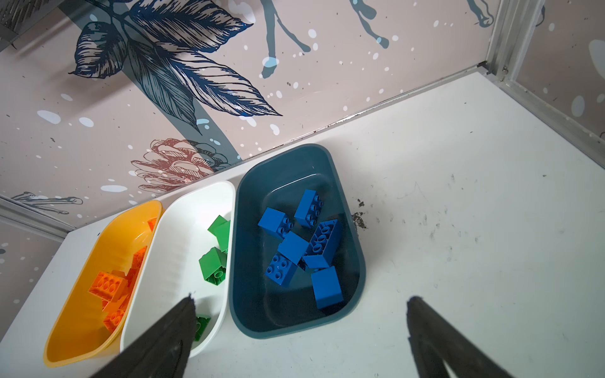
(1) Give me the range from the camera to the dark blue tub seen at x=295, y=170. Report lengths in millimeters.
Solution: 381 mm
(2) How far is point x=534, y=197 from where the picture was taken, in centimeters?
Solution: 24.9 cm
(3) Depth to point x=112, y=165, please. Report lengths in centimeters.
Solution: 52.8 cm
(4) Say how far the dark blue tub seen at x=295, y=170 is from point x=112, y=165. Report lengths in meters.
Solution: 0.482 m
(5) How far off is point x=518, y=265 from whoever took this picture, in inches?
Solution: 8.7 in
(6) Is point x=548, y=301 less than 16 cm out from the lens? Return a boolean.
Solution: false
